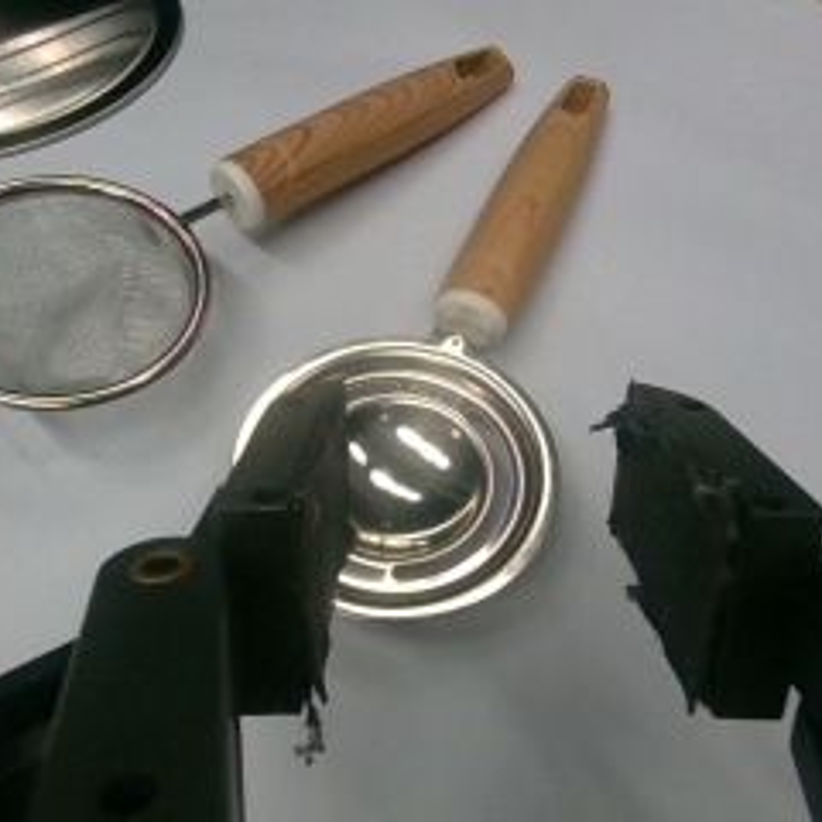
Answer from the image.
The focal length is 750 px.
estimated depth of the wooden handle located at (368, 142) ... 22.2 cm
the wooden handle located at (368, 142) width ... 2.0 cm
